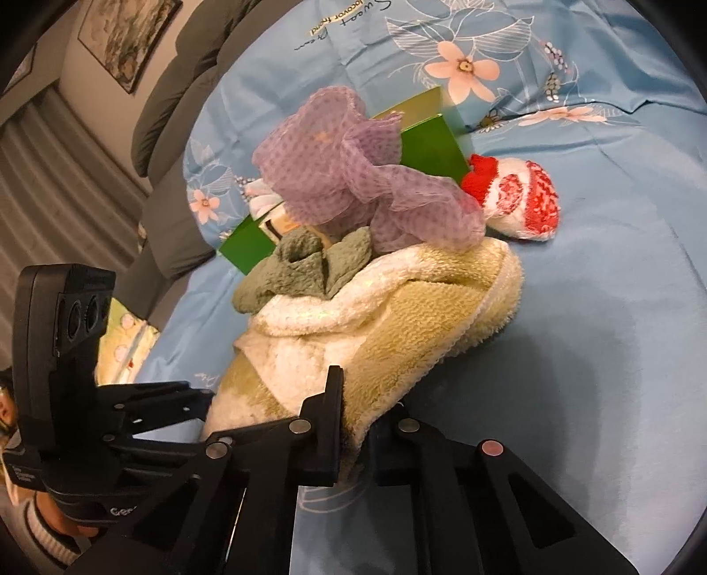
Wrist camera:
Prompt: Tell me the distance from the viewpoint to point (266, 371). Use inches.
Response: ~5 inches

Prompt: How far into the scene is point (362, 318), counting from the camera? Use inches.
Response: ~5 inches

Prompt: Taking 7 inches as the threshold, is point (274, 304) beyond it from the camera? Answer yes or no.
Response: no

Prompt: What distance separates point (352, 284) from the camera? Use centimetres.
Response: ~12 centimetres

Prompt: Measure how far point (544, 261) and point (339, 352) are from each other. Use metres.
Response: ~0.11 metres

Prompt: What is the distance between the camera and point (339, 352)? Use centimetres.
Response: ~12 centimetres

